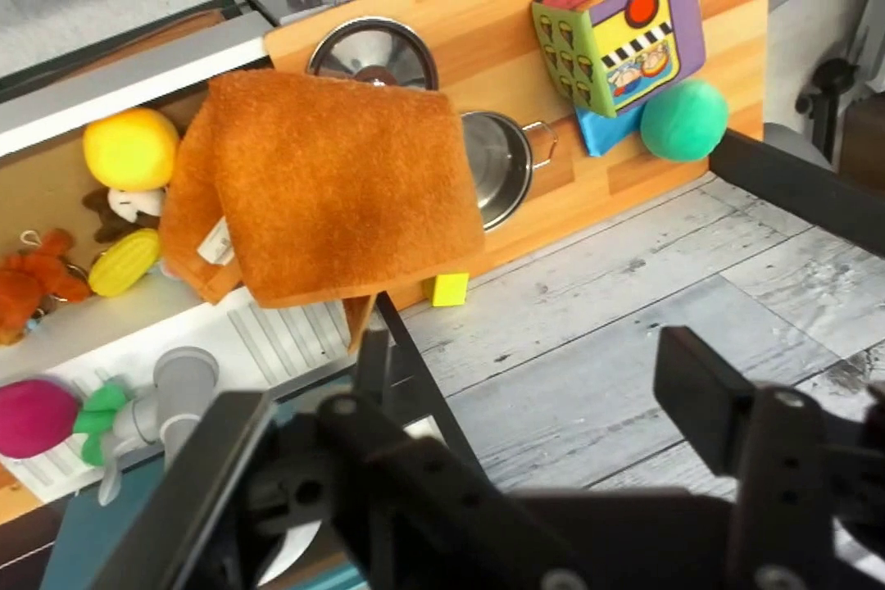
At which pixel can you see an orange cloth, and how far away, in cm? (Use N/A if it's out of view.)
(344, 188), 40 cm
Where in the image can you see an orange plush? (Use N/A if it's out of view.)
(22, 287)
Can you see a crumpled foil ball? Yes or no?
No.
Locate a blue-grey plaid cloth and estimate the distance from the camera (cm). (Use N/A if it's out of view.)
N/A
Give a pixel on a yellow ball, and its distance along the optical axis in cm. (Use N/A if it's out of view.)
(131, 149), 43 cm
